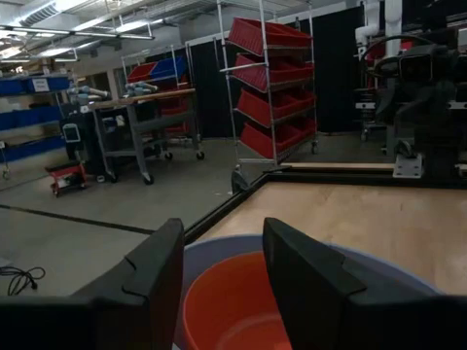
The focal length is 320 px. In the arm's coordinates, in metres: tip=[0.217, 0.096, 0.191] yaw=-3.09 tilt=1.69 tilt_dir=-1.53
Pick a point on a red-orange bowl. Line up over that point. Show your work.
Red-orange bowl: at (234, 306)
Going straight down, the gripper lands: below the picture
Error right in the picture ≈ 0.003 m
Error up in the picture ≈ 0.080 m
Picture right, in the arm's axes = (cos(yaw), sin(yaw)) = (cos(-3.09), sin(-3.09)) = (-0.999, -0.052)
Picture up, in the arm's axes = (-sin(yaw), cos(yaw)) = (0.052, -0.999)
Move = error right × picture right + error up × picture up = 0.003 × (-0.999, -0.052) + 0.080 × (0.052, -0.999) = (0.001, -0.080) m
New position = tip + move = (0.217, 0.096) + (0.001, -0.080) = (0.218, 0.016) m
Distance to move = √(0.001² + (-0.080)²) = 0.080 m
Lined up to begin with (within 0.02 m)? 0.080 ≥ 0.02, so no
